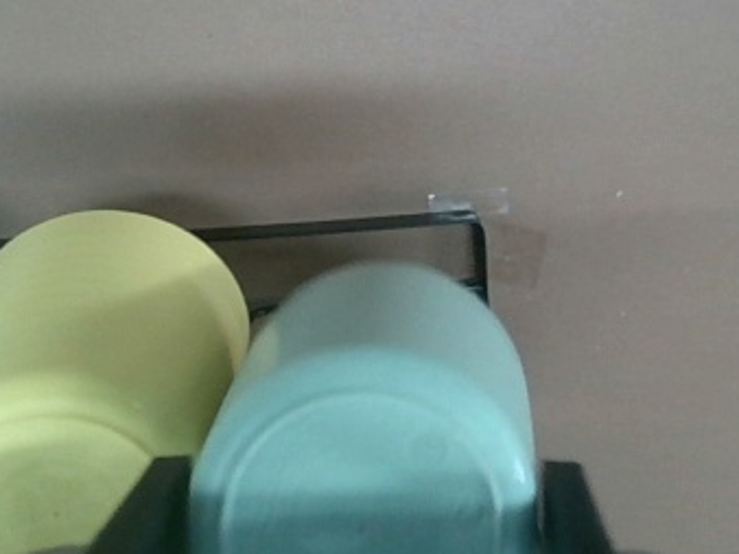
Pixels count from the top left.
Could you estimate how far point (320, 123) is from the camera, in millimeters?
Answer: 312 millimeters
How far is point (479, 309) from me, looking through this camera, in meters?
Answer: 0.178 meters
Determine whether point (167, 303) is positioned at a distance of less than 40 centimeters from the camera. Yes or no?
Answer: yes
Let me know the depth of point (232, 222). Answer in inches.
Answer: 12.7 inches
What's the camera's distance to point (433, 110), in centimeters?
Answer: 31.0 centimeters
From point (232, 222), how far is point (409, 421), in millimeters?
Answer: 199 millimeters
